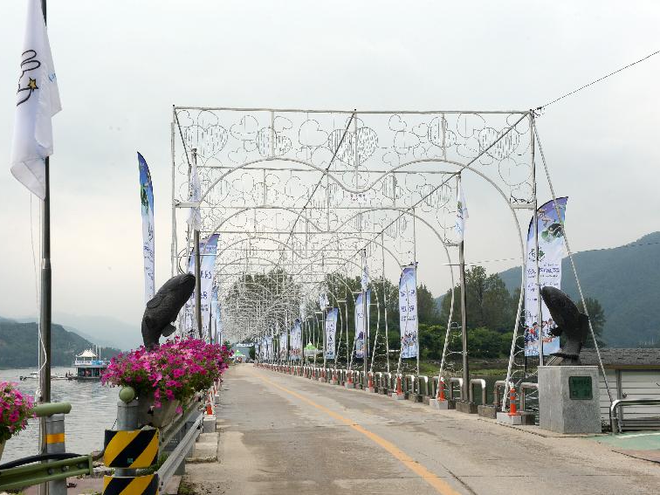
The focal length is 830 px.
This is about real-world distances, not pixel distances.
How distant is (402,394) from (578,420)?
15946 mm

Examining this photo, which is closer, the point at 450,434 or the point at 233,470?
the point at 233,470

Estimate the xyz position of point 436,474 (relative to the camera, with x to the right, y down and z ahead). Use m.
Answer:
(1.50, 3.18, 11.67)

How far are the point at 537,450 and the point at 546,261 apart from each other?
21.3ft

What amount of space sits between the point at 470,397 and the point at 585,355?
3.67 m

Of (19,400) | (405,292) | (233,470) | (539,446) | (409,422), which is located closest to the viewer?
(19,400)

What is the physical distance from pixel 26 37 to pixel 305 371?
64674mm

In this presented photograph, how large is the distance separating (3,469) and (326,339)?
52.4 m

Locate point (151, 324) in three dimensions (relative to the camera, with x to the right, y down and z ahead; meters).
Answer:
(-2.95, 1.27, 13.77)

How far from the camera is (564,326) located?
1789cm

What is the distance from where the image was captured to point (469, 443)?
611 inches

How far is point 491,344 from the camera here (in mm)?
79231

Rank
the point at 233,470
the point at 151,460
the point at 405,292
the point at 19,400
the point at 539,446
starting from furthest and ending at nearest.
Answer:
the point at 405,292
the point at 539,446
the point at 233,470
the point at 151,460
the point at 19,400

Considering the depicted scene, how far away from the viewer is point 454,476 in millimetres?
11504

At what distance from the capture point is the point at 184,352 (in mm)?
10589

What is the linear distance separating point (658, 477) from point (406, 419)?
10.8m

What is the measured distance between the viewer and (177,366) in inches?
386

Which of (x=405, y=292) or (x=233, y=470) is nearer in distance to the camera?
(x=233, y=470)

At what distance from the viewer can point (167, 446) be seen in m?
10.5

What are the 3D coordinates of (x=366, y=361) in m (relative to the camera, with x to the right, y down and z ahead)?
(1.87, 5.91, 43.08)

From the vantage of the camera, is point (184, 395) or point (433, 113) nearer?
point (184, 395)

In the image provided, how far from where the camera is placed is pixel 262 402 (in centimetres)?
3106

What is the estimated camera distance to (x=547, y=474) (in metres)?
11.7
